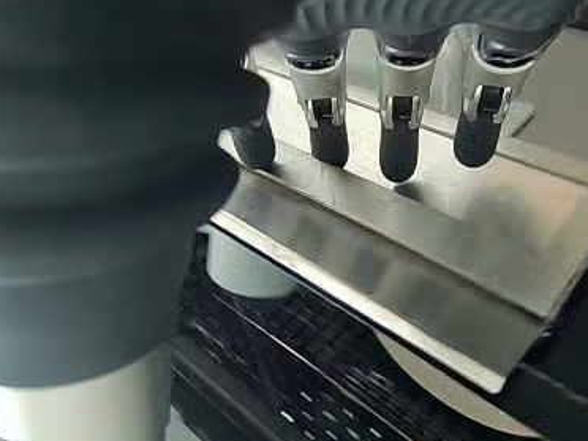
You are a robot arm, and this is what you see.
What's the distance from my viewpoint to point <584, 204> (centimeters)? 13.2
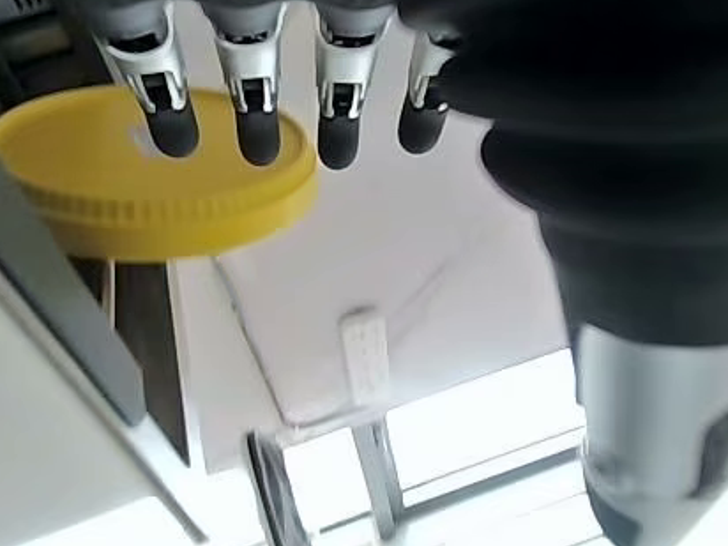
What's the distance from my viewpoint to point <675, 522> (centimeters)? 9.7
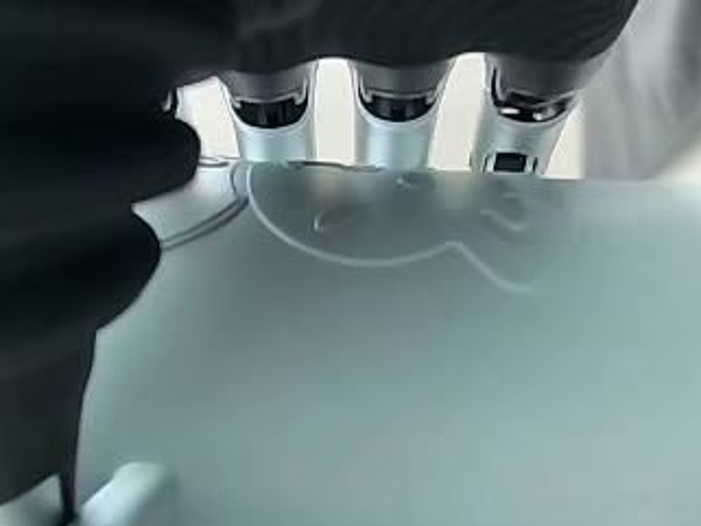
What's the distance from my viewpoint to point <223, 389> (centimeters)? 8.4
